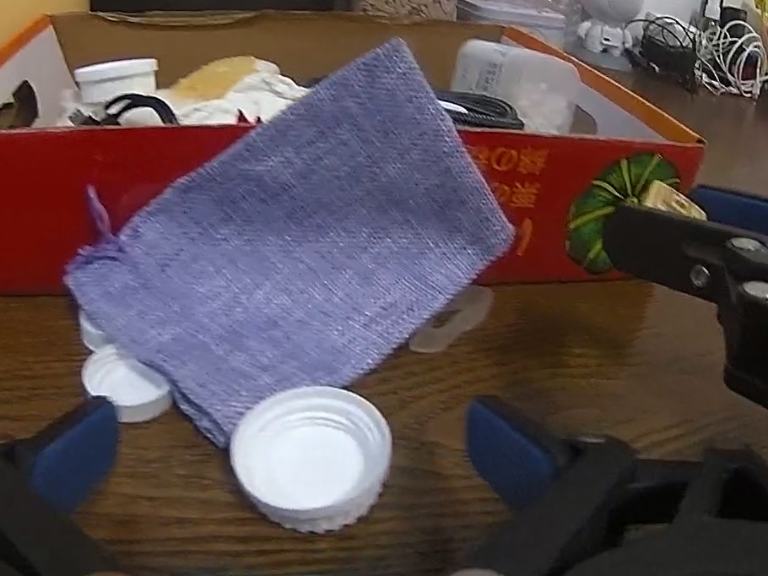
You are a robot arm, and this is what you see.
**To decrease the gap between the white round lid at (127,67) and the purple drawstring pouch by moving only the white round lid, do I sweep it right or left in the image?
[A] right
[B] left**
[A]

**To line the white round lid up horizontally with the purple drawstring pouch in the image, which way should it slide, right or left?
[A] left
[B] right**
[B]

